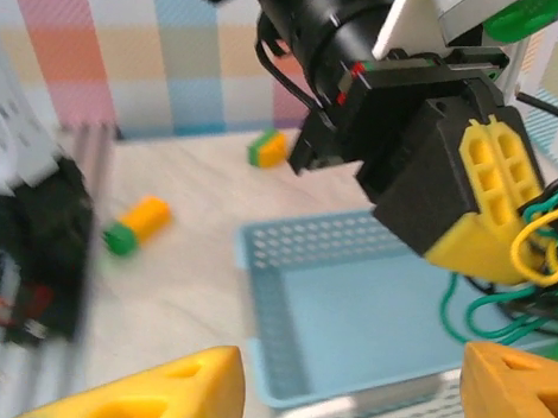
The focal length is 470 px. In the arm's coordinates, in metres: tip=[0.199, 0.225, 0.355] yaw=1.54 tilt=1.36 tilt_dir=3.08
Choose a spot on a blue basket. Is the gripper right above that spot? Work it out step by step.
Blue basket: at (346, 301)
Where the gripper would land: below the image
Offset right in the image ≈ 0.040 m
Offset up in the image ≈ 0.289 m
Image right, in the arm's axes = (cos(yaw), sin(yaw)) = (cos(1.54), sin(1.54)) = (0.031, 1.000)
Image up, in the arm's axes = (-sin(yaw), cos(yaw)) = (-1.000, 0.031)
Move = offset right × image right + offset up × image up = 0.040 × (0.031, 1.000) + 0.289 × (-1.000, 0.031) = (-0.288, 0.049) m
Goal = tip + move = (0.199, 0.225) + (-0.288, 0.049) = (-0.089, 0.274) m
Distance to move = √((-0.288)² + 0.049²) = 0.292 m
Lined up (within 0.02 m)? 0.292 ≥ 0.02, so no
